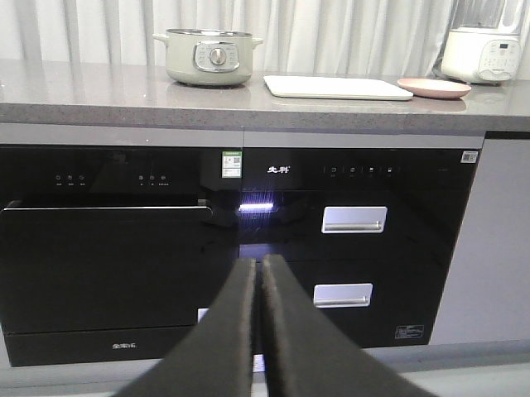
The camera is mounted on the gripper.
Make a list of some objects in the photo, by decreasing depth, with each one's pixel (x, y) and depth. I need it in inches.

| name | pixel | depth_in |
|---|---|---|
| pink plate | [432, 88] | 43.5 |
| beige cooking pot | [195, 57] | 41.0 |

